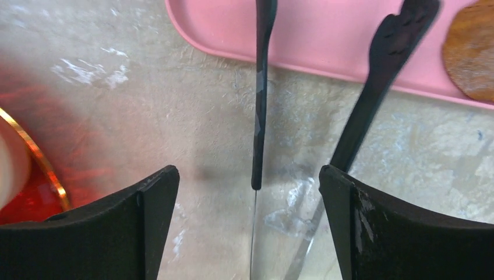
How far laterally do the gripper fingers have to travel to be aligned with the pink tray at (324, 28)? No need to be exact. Reply in plain English.
The TCP must translate sideways to align with the pink tray at (324, 28), by 0.05 m right.
Are my finger tips less than 0.4 m off from the brown pastry at (469, 44)?
yes
what's the forward distance to the pink tray at (324, 28) from the fingertips along the gripper's pointing direction
No need to be exact. Reply in plain English.
Along the gripper's pointing direction, the pink tray at (324, 28) lies ahead of the fingertips by 0.08 m.
